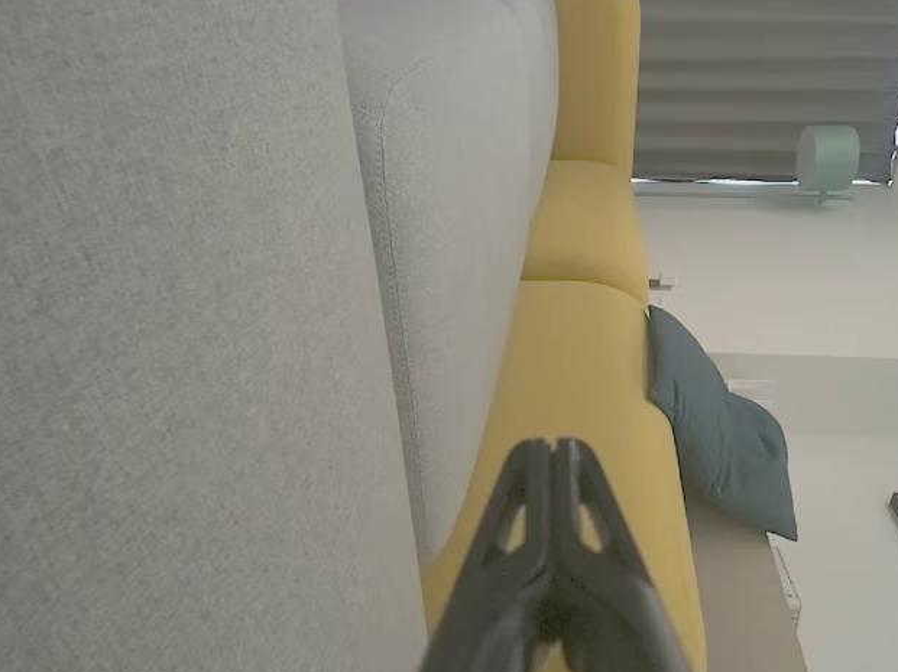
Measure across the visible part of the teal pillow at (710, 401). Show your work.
Actual size ≈ 47.9 cm
Edge pixels: (680, 322), (760, 530)
Size in the image = √((760 - 680)² + (530 - 322)²) = 223 px
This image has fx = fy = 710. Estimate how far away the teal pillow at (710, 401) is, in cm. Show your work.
Depth = focal length · actual size / size in the image = 710 · 47.9 / 223 = 152.5 cm
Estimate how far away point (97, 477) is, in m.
0.178
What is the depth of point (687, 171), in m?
3.752
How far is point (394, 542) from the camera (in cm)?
44.9
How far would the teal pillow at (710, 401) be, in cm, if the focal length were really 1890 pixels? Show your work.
Depth = focal length · actual size / size in the image = 1890 · 47.9 / 223 = 406.0 cm
